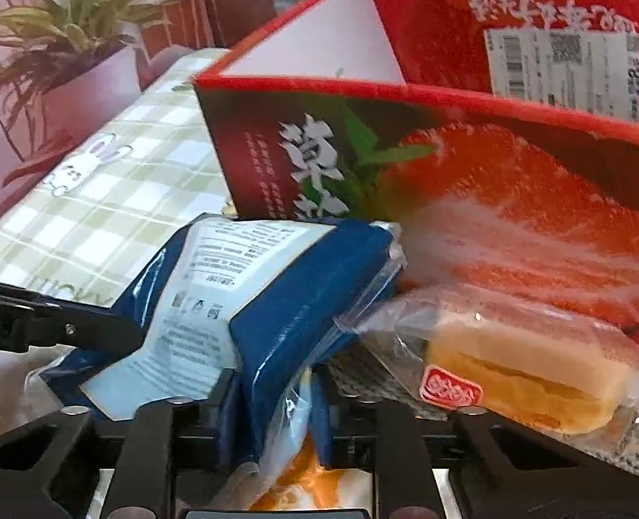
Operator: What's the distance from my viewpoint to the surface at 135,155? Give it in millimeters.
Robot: 438 mm
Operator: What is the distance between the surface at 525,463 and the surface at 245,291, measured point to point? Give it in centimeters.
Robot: 10.9 cm
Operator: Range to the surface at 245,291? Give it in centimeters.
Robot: 15.9 cm
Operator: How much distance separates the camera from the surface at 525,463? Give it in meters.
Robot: 0.072 m
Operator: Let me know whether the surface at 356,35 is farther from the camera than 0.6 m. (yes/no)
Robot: No
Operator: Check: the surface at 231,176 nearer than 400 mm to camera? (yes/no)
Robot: Yes
